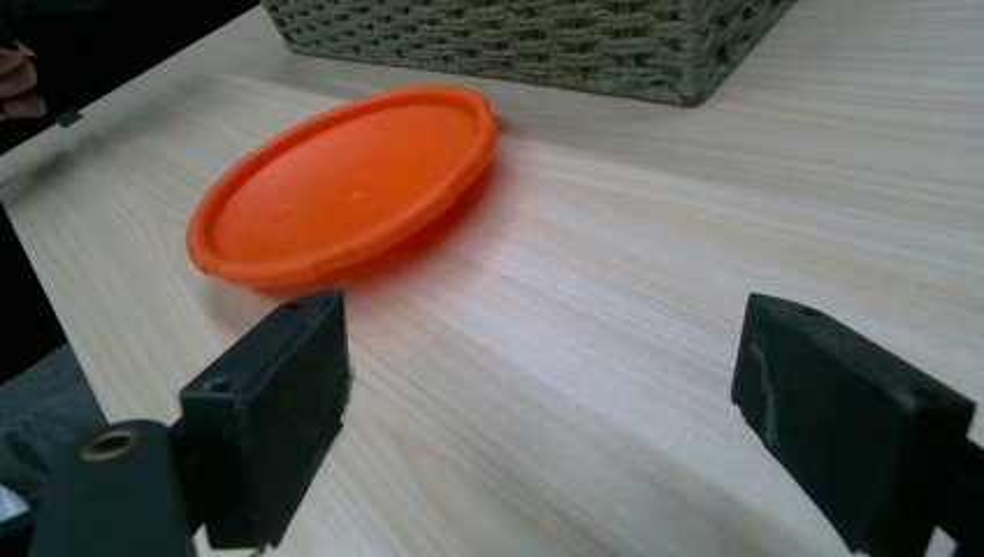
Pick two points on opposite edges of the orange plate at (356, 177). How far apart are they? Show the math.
Actual size ≈ 14.2 cm
Opposite edges: (195, 261), (490, 114)
Apparent size = √((490 − 195)² + (261 − 114)²) = 330 px
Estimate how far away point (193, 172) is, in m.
0.34
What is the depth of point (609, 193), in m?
0.20
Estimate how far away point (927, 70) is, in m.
0.19
